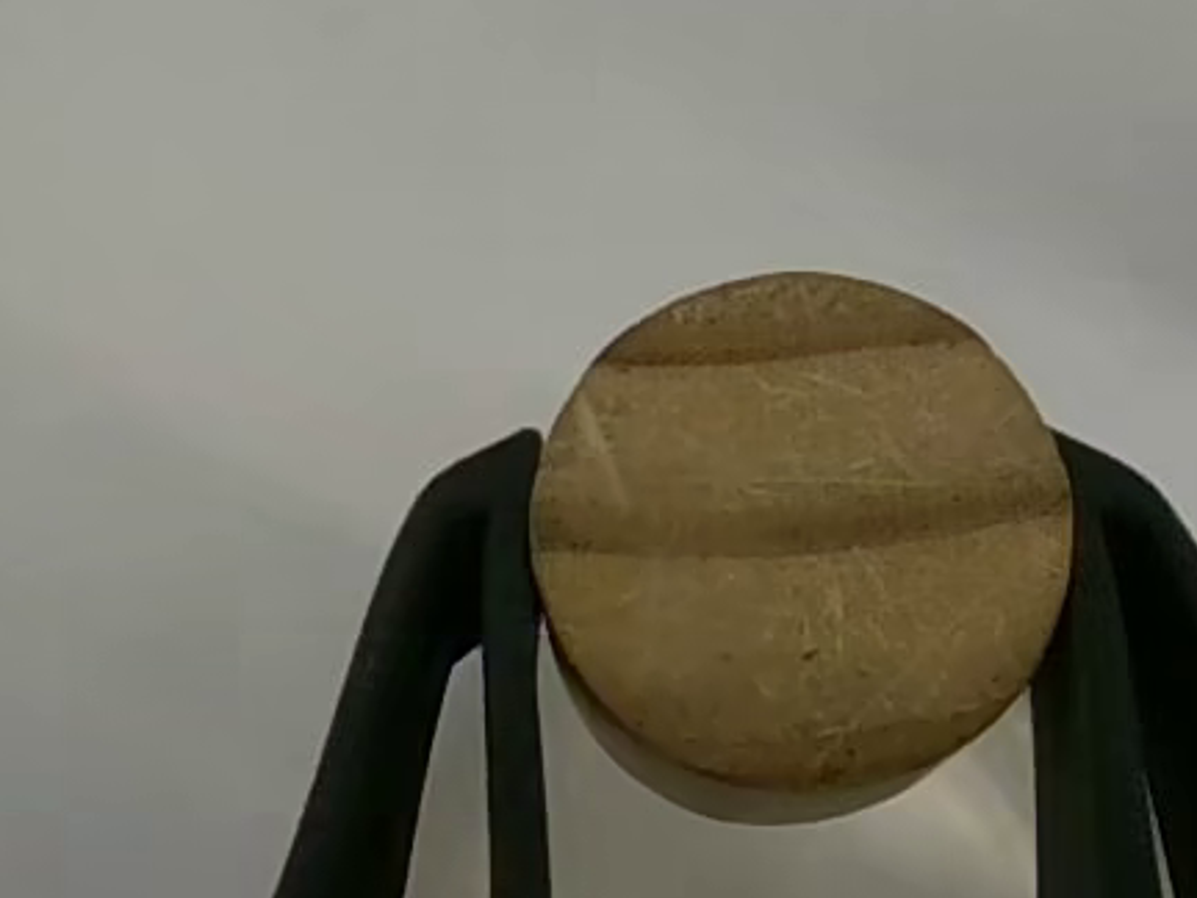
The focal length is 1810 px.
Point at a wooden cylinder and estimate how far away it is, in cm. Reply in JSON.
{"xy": [802, 527], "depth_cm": 12.2}
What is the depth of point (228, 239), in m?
0.268
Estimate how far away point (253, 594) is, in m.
0.260
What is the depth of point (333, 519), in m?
0.262
